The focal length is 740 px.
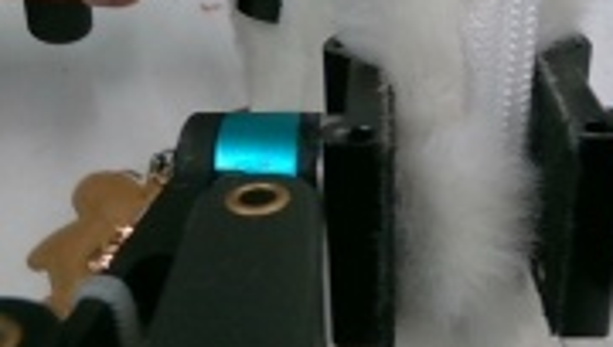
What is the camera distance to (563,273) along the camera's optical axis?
92 millimetres

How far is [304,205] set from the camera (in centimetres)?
7.5

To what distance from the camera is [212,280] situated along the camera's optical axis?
0.07 meters

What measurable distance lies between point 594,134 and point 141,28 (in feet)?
0.98

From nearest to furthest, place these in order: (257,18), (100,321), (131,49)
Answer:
(100,321) → (257,18) → (131,49)

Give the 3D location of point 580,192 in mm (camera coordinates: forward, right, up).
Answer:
(86, 33, -2)

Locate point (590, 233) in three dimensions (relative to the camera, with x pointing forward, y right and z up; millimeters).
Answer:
(89, 35, -7)

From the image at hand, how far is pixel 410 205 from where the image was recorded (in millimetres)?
99

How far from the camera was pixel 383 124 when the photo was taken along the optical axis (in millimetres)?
91

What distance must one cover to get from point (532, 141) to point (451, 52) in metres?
0.02

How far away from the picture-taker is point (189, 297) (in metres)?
0.06

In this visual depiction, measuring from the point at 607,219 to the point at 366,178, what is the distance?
30mm

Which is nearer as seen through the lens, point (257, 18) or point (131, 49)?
point (257, 18)

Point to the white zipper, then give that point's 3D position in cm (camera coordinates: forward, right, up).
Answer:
(512, 8), at (9.5, 2.7, 2.2)

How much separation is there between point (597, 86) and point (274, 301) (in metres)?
0.23

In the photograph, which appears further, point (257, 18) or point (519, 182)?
point (257, 18)

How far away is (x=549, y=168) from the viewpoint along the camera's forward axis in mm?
94

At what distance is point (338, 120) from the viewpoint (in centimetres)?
9.2
